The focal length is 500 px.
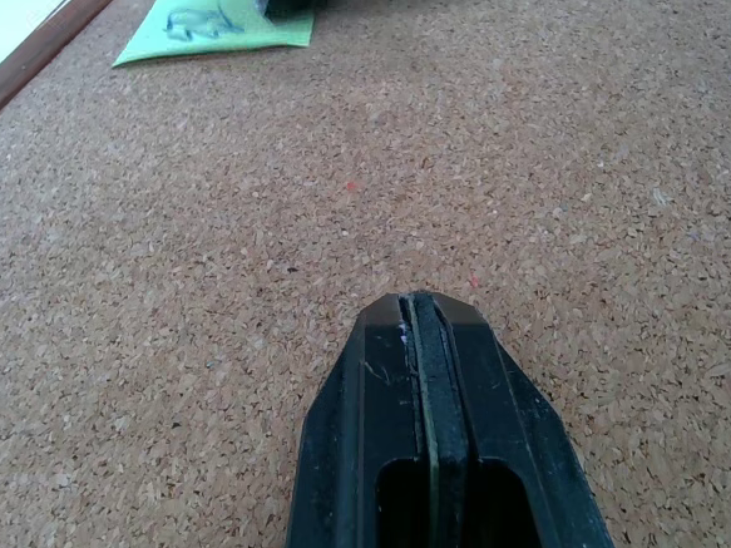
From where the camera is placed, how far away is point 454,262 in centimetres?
11.7

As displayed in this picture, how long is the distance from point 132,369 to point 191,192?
55 mm

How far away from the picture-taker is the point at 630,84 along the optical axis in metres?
0.145

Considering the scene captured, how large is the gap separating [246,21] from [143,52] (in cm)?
4.2

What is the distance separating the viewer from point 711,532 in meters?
0.080

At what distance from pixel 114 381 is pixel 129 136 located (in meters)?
0.089

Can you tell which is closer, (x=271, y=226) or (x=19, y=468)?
(x=19, y=468)

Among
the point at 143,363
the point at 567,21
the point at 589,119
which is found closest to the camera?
the point at 143,363

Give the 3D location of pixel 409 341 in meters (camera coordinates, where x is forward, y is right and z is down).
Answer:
(0.079, 0.007, 0.011)

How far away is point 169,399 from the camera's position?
0.349 feet

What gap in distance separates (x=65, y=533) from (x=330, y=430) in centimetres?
6.5

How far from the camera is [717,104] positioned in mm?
136

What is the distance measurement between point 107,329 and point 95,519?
0.044 metres

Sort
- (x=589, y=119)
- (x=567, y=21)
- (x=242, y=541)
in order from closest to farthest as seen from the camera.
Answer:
(x=242, y=541) < (x=589, y=119) < (x=567, y=21)

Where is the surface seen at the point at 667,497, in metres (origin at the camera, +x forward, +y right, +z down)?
(0.083, 0.052, 0.038)

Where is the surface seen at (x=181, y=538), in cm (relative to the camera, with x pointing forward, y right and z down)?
(9.0, -3.4, 4.9)

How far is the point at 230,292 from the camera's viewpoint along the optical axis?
0.396ft

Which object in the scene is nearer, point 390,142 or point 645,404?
point 645,404

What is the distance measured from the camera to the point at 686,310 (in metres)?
0.102

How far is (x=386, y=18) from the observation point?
7.21 inches

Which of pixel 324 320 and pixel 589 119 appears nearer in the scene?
pixel 324 320

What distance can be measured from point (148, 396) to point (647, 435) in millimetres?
101

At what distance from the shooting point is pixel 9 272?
134 millimetres
